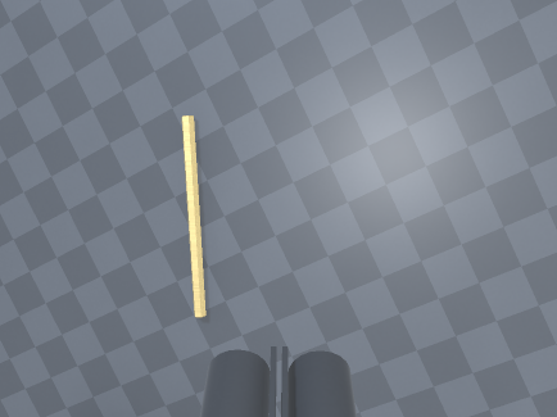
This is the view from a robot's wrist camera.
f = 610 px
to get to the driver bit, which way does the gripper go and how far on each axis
2.4 cm left; 0.3 cm up; 6.7 cm forward

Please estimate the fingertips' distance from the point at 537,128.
9.1 cm

